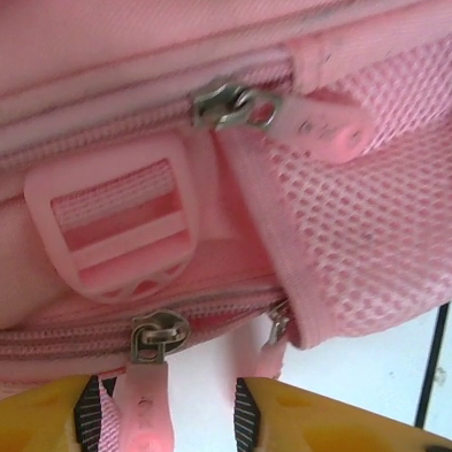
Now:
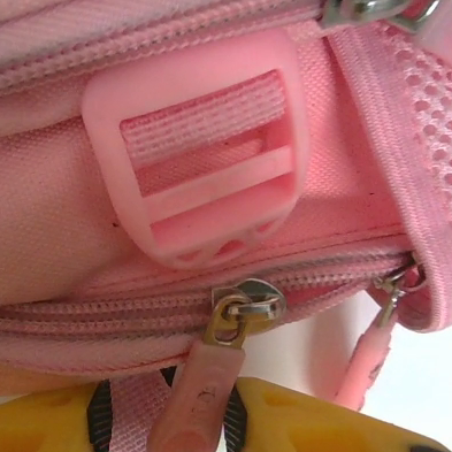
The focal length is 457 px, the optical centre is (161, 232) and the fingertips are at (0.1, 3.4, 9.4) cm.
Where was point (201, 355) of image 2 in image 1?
[134, 370]
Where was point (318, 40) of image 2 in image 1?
[204, 132]
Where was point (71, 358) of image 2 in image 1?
[24, 373]
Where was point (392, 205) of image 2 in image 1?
[264, 253]
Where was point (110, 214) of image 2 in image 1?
[49, 264]
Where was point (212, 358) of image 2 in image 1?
[142, 372]
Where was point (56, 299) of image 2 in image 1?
[12, 328]
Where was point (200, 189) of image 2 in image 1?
[115, 244]
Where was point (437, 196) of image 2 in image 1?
[298, 245]
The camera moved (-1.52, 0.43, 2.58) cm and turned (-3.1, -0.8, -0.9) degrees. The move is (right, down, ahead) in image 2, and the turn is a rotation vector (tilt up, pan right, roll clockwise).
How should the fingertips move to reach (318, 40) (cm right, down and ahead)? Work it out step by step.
In image 1: (204, 132)
Lens distortion: small
With the camera's turn undone = (204, 132) rotated by (3.1, 0.8, 0.9) degrees = (213, 106)
Disparity in x = 213 - 318 = -105 px
Pixels from centre = 213 - 161 = 52 px
Depth = (focal length * move right - pixels from centre * move ahead) / disparity = (457 * (-1.52) - 52 * 2.58) / (-105) = (-694.64 - 134.16) / (-105) = -828.8 / (-105) = 7.9 cm
Right of the camera = (x - centre x) * depth / focal length = (318 - 161) * 7.9 / 457 = 2.7 cm
Down from the camera = (y - centre y) * depth / focal length = (40 - 232) * 7.9 / 457 = -3.3 cm
Offset = (right, down, depth) - fingertips = (2.7, -3.3, 7.9) - (0.1, 3.4, 9.4) = (2.6, -6.7, -1.5) cm
Between the fingers? no
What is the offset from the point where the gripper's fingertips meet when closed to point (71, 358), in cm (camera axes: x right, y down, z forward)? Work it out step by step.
In image 1: (24, 373)
Lens distortion: small
With the camera's turn undone = (24, 373) rotated by (3.1, 0.8, 0.9) degrees = (31, 344)
Disparity in x = 31 - 71 = -40 px
Pixels from centre = 31 - 161 = -130 px
Depth = (focal length * move right - pixels from centre * move ahead) / disparity = (457 * (-1.52) - (-130) * 2.58) / (-40) = (-694.64 - (-335.4)) / (-40) = -359.24 / (-40) = 9.0 cm
Right of the camera = (x - centre x) * depth / focal length = (71 - 161) * 9.0 / 457 = -1.8 cm
Down from the camera = (y - centre y) * depth / focal length = (358 - 232) * 9.0 / 457 = 2.5 cm
Offset = (right, down, depth) - fingertips = (-1.8, 2.5, 9.0) - (0.1, 3.4, 9.4) = (-1.9, -0.9, -0.4) cm
Between the fingers? maybe
